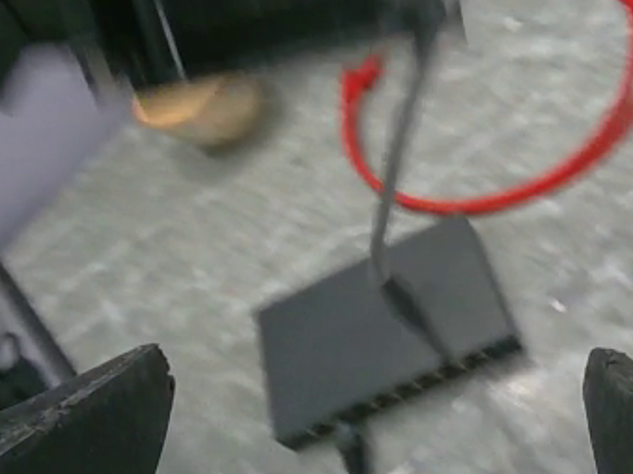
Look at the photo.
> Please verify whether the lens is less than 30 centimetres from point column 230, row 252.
No.
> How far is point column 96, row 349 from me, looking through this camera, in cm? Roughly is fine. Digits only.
61
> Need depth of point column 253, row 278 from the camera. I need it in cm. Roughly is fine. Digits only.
57
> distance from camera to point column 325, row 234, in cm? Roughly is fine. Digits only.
55
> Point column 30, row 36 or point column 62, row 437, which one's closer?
point column 62, row 437
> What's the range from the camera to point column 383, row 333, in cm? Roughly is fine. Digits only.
45
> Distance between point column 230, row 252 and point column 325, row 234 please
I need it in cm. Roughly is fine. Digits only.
9
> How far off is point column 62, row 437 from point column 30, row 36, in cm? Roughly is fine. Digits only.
19
